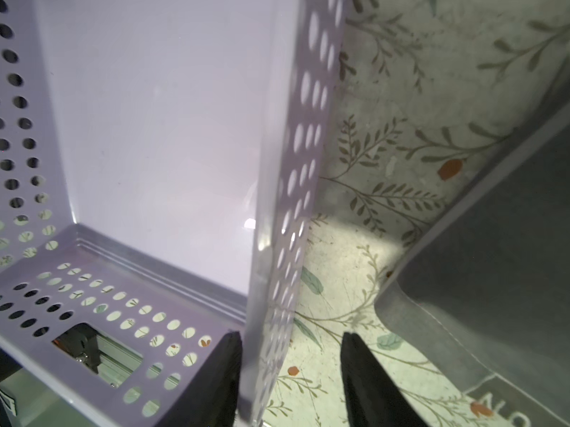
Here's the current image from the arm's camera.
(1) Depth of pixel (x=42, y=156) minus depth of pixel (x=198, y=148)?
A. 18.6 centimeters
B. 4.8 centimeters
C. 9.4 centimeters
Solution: B. 4.8 centimeters
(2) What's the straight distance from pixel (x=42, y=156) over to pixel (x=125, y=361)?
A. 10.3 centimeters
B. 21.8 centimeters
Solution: B. 21.8 centimeters
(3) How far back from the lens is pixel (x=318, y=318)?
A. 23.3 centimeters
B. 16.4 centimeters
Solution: B. 16.4 centimeters
